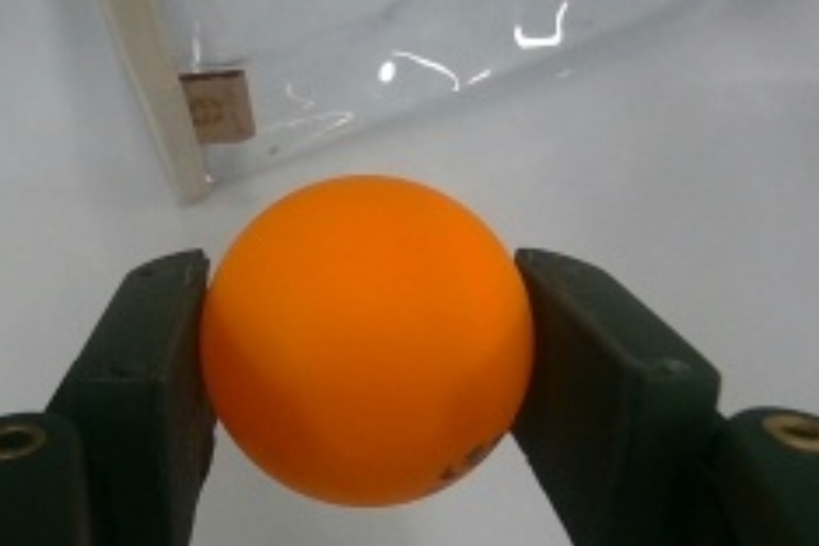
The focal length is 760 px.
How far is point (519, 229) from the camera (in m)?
0.24
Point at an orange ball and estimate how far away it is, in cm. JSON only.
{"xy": [365, 330], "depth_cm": 8.7}
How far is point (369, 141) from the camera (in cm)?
25.2
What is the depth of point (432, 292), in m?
0.09
